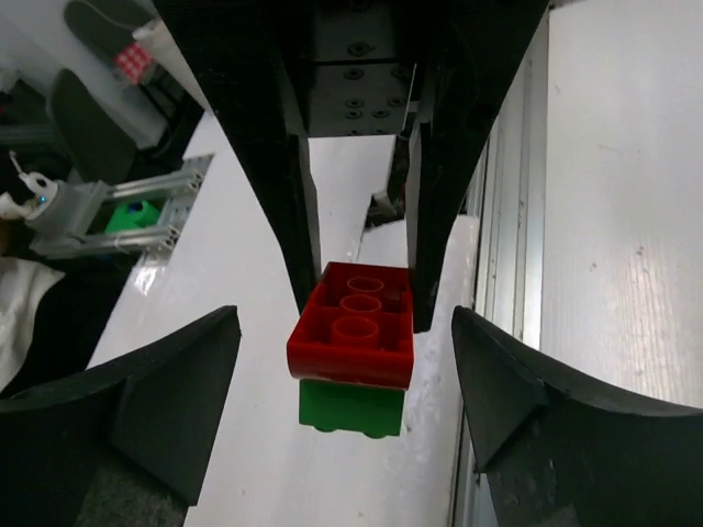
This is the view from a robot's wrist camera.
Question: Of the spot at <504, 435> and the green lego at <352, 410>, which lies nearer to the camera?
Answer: The spot at <504, 435>.

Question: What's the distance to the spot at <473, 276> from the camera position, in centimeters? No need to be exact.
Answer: 46 centimeters.

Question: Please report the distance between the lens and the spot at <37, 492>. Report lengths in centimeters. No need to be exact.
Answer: 6 centimeters.

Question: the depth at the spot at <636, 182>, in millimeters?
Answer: 423 millimeters.

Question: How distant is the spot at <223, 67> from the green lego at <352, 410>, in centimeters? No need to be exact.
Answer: 10 centimeters.

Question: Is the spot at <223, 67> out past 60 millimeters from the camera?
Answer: Yep.

